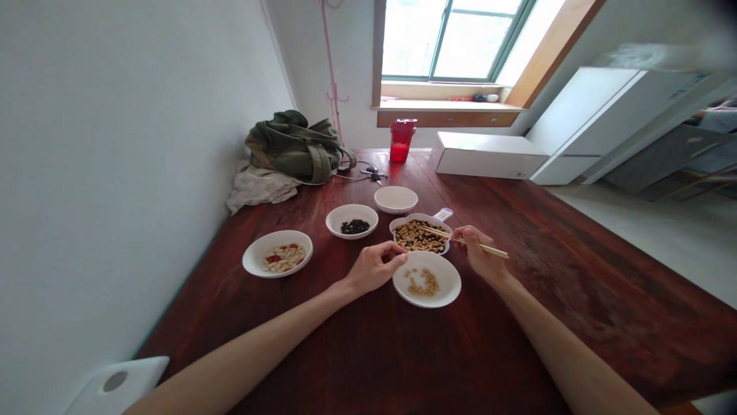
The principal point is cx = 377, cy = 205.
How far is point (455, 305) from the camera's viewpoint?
0.331 meters

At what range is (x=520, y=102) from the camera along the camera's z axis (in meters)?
1.814

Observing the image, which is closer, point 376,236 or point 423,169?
point 376,236

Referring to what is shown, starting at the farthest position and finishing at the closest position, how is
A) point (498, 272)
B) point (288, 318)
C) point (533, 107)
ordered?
point (533, 107), point (498, 272), point (288, 318)

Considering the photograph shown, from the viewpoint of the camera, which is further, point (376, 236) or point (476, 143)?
point (476, 143)

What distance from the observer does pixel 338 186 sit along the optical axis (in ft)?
2.011

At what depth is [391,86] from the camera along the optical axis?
200.3 cm

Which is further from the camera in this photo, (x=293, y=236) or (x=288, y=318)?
(x=293, y=236)

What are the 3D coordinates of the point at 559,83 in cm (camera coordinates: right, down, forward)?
(158.5, -140.5, 158.8)

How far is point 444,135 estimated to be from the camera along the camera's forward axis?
0.729 meters

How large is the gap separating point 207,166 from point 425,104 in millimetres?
1941

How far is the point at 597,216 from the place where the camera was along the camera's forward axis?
2191mm

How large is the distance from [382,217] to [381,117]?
1.640 metres

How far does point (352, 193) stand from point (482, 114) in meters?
2.063

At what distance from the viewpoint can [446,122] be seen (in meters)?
1.915

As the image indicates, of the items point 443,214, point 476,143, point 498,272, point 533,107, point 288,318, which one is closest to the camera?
point 288,318

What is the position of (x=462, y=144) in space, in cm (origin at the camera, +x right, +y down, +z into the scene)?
(30.1, -28.0, 64.4)

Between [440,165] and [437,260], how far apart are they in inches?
18.80

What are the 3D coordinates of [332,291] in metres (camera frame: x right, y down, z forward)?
(-0.073, 0.185, 0.292)

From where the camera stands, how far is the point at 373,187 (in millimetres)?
611

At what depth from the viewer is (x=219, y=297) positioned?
12.85 inches

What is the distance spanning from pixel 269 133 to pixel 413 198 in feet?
1.603

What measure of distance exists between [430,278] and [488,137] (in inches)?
28.06
